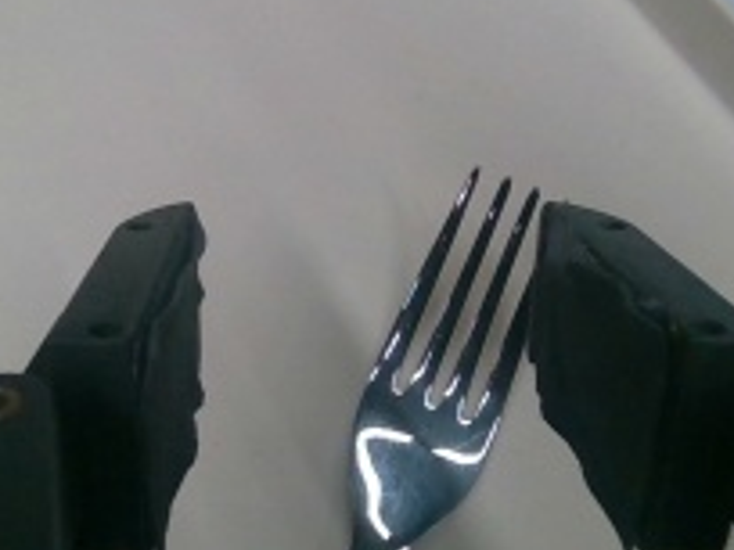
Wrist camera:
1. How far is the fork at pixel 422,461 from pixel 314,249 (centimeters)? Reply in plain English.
Estimated: 4.6 cm.
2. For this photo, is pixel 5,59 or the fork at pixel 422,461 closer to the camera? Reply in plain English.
The fork at pixel 422,461 is closest.
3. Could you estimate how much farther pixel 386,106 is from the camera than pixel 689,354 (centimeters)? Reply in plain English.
9.6 cm.
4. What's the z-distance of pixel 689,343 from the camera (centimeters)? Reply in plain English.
About 7.3 cm.
